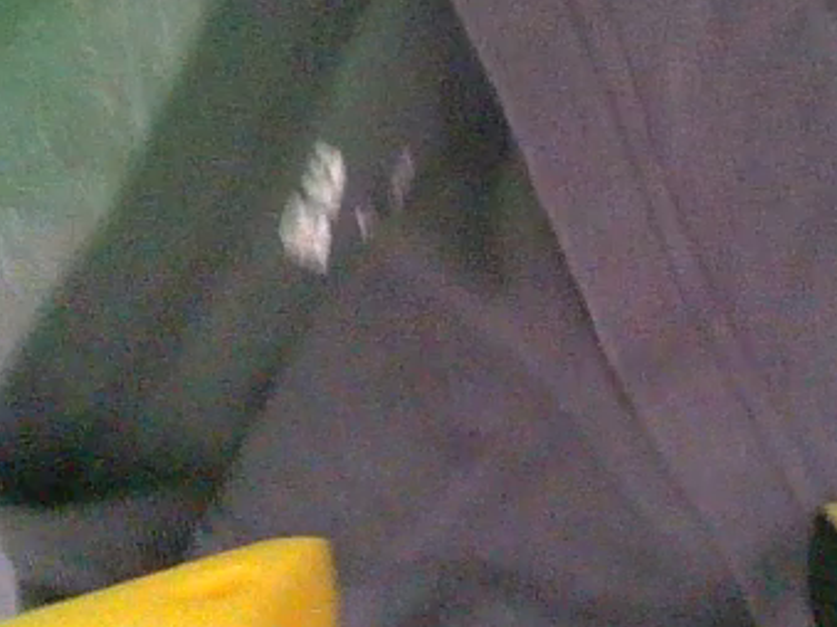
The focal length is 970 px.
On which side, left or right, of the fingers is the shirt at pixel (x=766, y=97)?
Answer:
Right
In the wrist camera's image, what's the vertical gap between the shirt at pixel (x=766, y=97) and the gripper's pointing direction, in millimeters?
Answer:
Up 7 mm
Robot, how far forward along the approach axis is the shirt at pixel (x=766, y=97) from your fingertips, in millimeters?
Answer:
111 mm
